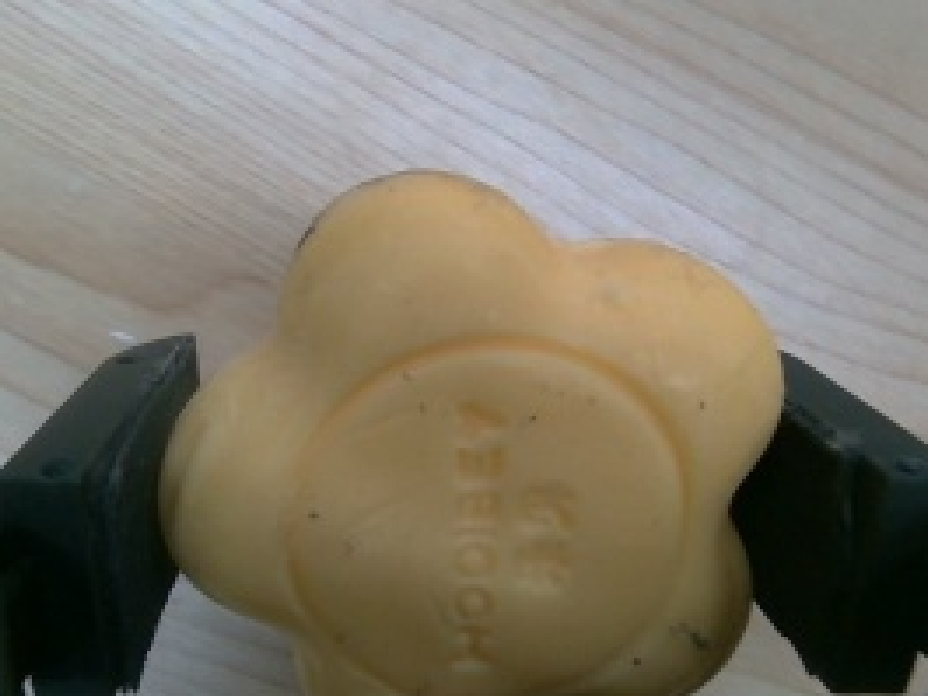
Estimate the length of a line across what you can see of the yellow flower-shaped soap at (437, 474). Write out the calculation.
Physical size ≈ 5.7 cm
Endpoints: (200, 393), (746, 581)
Apparent size = √((746 - 200)² + (581 - 393)²) = 577 px
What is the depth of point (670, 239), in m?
0.125
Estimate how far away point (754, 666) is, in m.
0.129
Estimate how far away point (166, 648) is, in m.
0.131
